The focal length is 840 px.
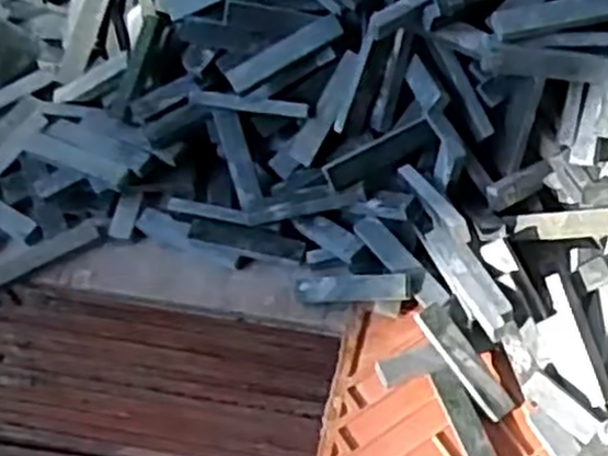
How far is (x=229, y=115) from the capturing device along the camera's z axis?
0.449m

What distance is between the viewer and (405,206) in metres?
0.413

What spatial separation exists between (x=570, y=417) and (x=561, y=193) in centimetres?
11.1

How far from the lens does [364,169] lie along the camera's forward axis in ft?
1.389

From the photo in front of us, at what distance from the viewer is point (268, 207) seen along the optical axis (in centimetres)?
43.0

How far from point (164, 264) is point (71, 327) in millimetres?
193

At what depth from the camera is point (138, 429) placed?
1.924ft

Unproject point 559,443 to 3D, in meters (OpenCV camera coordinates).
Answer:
(0.117, 0.098, 0.369)

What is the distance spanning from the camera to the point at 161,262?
0.459 meters

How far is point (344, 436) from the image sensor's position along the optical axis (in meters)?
0.396

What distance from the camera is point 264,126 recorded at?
1.479 feet

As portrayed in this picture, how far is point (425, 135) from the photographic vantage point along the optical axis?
42.9 centimetres

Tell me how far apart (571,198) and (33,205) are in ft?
0.921

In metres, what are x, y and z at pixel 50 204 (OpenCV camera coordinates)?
(-0.128, -0.012, 0.468)

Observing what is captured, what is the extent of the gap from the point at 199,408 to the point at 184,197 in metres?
0.190

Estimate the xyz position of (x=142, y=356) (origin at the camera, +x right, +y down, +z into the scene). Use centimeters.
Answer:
(-10.7, 9.0, 61.0)
